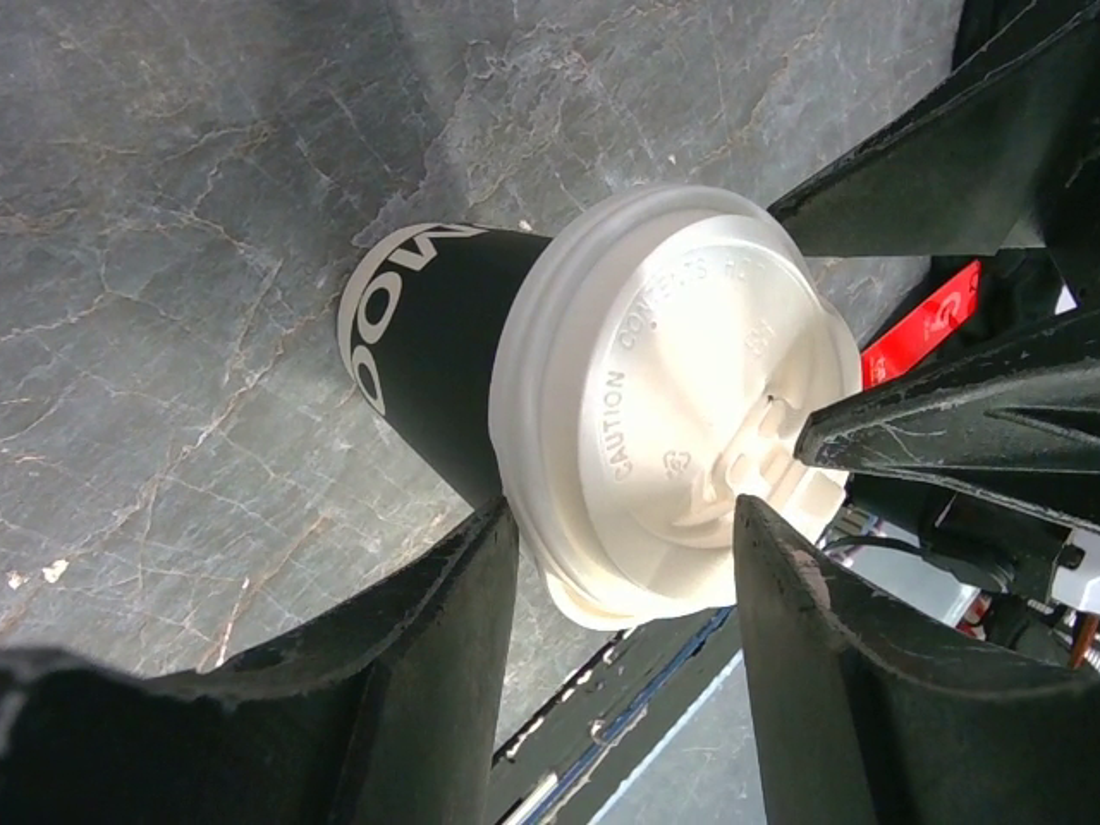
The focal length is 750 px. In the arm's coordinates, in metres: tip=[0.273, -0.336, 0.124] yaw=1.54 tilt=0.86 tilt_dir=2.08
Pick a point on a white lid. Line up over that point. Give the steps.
White lid: pixel (667, 447)
Spot straight below the gripper: (622, 507)
Error right in the picture ≈ 0.004 m
Error up in the picture ≈ 0.016 m
Picture right, in the arm's axes = (cos(yaw), sin(yaw)) = (cos(1.54), sin(1.54)) = (0.031, 1.000)
Picture up, in the arm's axes = (-sin(yaw), cos(yaw)) = (-1.000, 0.031)
Move = error right * picture right + error up * picture up = 0.004 * (0.031, 1.000) + 0.016 * (-1.000, 0.031) = (-0.016, 0.004) m
New position = tip + move = (0.273, -0.336) + (-0.016, 0.004) = (0.257, -0.332) m
Length of the move = sqrt((-0.016)^2 + 0.004^2) = 0.016 m
Lined up before moving (within 0.02 m)? 0.016 < 0.02, so yes
